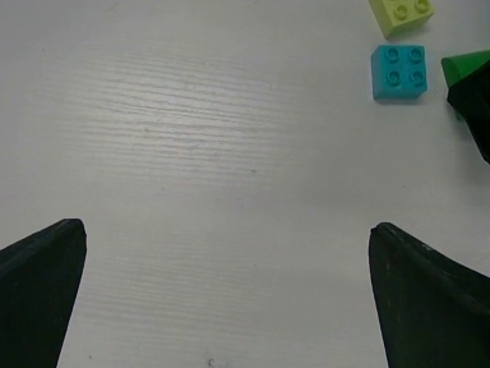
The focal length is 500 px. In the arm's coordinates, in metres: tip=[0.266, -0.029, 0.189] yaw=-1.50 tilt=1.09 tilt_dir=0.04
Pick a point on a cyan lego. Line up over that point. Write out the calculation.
Cyan lego: at (397, 65)
Where the gripper would land: (214, 258)
Offset right in the image ≈ 0.117 m
Offset up in the image ≈ 0.126 m
Image right, in the arm's axes = (cos(yaw), sin(yaw)) = (cos(-1.50), sin(-1.50)) = (0.071, -0.997)
Image up, in the arm's axes = (-sin(yaw), cos(yaw)) = (0.997, 0.071)
Move = offset right × image right + offset up × image up = 0.117 × (0.071, -0.997) + 0.126 × (0.997, 0.071) = (0.134, -0.108) m
New position = tip + move = (0.266, -0.029) + (0.134, -0.108) = (0.400, -0.137) m
Distance to move = √(0.134² + (-0.108)²) = 0.172 m
Lined up already (within 0.02 m)? 0.172 ≥ 0.02, so no
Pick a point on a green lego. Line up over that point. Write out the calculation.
Green lego: at (401, 4)
Where the gripper would land: (214, 258)
Offset right in the image ≈ 0.121 m
Offset up in the image ≈ 0.169 m
Image right, in the arm's axes = (cos(yaw), sin(yaw)) = (cos(-1.50), sin(-1.50)) = (0.071, -0.997)
Image up, in the arm's axes = (-sin(yaw), cos(yaw)) = (0.997, 0.071)
Move = offset right × image right + offset up × image up = 0.121 × (0.071, -0.997) + 0.169 × (0.997, 0.071) = (0.177, -0.109) m
New position = tip + move = (0.266, -0.029) + (0.177, -0.109) = (0.443, -0.138) m
Distance to move = √(0.177² + (-0.109)²) = 0.208 m
Lined up already (within 0.02 m)? 0.208 ≥ 0.02, so no
